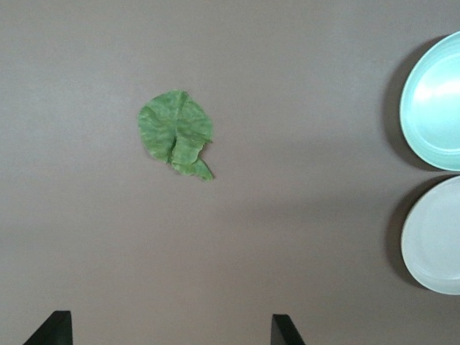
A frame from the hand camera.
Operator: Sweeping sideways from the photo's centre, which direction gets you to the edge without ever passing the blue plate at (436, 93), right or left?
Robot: left
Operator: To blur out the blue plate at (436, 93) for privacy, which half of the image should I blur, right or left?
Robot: right
